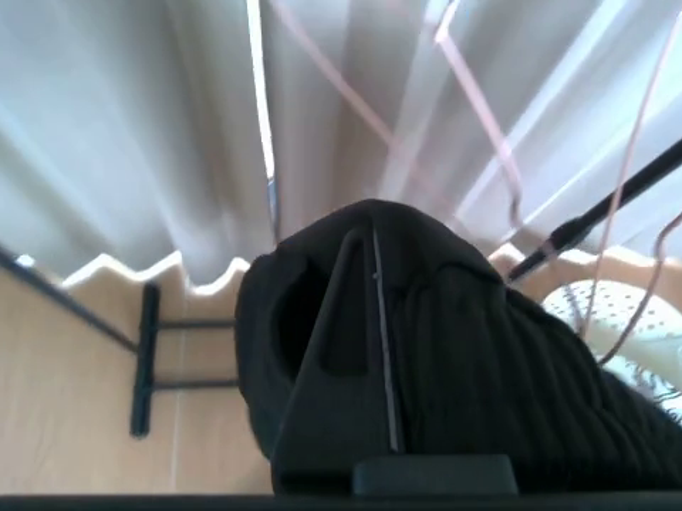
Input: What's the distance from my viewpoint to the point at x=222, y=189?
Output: The point at x=222, y=189 sits about 39.3 in away.
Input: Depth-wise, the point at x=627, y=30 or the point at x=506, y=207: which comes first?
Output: The nearer one is the point at x=627, y=30.
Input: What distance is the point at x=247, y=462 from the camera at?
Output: 47.7 in.
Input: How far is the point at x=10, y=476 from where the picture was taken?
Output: About 45.2 in.
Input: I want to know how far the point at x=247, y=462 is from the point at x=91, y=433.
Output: ~15.8 in
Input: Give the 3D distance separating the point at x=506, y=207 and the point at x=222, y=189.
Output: About 26.7 in.
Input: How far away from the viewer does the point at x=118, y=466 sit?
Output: It's 46.4 in away.
